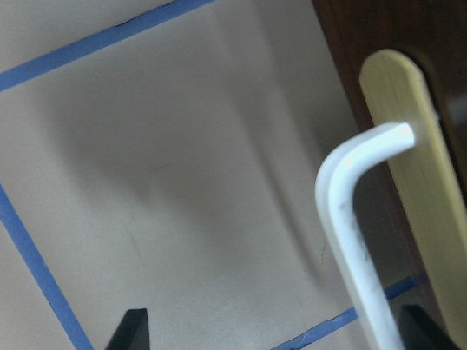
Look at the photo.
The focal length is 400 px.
the white bent handle lateral offset from jaws ... Right 3 cm
required vertical TCP shift to the white bent handle, wrist frame ... Up 7 cm
